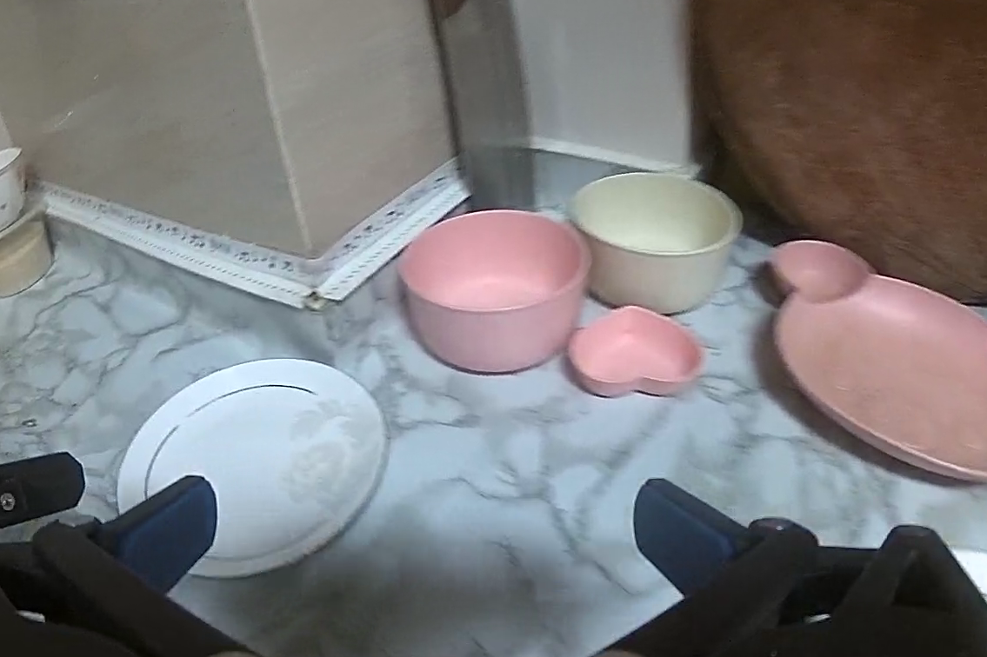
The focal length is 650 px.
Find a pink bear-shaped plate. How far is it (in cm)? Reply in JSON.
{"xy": [912, 384], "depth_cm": 32.0}
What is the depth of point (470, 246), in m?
0.43
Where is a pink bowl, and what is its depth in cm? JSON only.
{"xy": [495, 288], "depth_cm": 43.9}
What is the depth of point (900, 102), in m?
0.32
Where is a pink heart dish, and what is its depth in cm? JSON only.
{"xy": [634, 354], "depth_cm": 38.3}
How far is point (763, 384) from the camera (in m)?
0.35
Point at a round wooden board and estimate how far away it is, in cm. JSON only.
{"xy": [912, 28], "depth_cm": 28.1}
